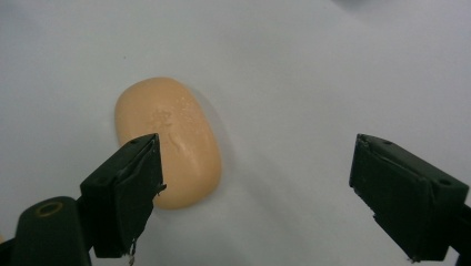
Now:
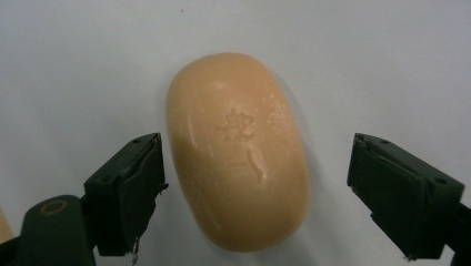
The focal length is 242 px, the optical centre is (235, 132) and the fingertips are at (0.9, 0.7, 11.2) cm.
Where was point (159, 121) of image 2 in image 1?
[111, 131]
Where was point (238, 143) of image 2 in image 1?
[162, 129]
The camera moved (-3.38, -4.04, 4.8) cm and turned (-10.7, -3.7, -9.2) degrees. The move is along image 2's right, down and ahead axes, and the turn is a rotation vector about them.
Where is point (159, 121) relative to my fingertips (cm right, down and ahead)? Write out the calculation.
In image 1: (111, 131)
Lens distortion: small
Without the rotation = (111, 131) rotated by (10.7, 3.7, 9.2) degrees = (133, 67)
Disparity in y = 67 − 121 = -54 px
Pixels from centre = 67 − 132 = -65 px
Depth = (focal length × move down − pixels from centre × move ahead) ÷ disparity = (242 × (-4.04) − (-65) × 4.8) ÷ (-54) = (-977.68 − (-312)) ÷ (-54) = -665.68 ÷ (-54) = 12.3 cm
Right of the camera = (x − centre x) × depth ÷ focal length = (159 − 235) × 12.3 ÷ 242 = -3.9 cm
Down from the camera = (y − centre y) × depth ÷ focal length = (121 − 132) × 12.3 ÷ 242 = -0.6 cm
Offset = (right, down, depth) − fingertips = (-3.9, -0.6, 12.3) − (0.9, 0.7, 11.2) = (-4.8, -1.3, 1.1) cm
Between the fingers? maybe
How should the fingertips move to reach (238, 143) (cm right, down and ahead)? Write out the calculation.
In image 1: (162, 129)
Lens distortion: small
Without the rotation = (162, 129) rotated by (10.7, 3.7, 9.2) degrees = (182, 73)
Disparity in y = 73 − 143 = -70 px
Pixels from centre = 73 − 132 = -59 px
Depth = (focal length × move down − pixels from centre × move ahead) ÷ disparity = (242 × (-4.04) − (-59) × 4.8) ÷ (-70) = (-977.68 − (-283.2)) ÷ (-70) = -694.48 ÷ (-70) = 9.9 cm
Right of the camera = (x − centre x) × depth ÷ focal length = (238 − 235) × 9.9 ÷ 242 = 0.1 cm
Down from the camera = (y − centre y) × depth ÷ focal length = (143 − 132) × 9.9 ÷ 242 = 0.5 cm
Offset = (right, down, depth) − fingertips = (0.1, 0.5, 9.9) − (0.9, 0.7, 11.2) = (-0.8, -0.2, -1.3) cm
Between the fingers? yes
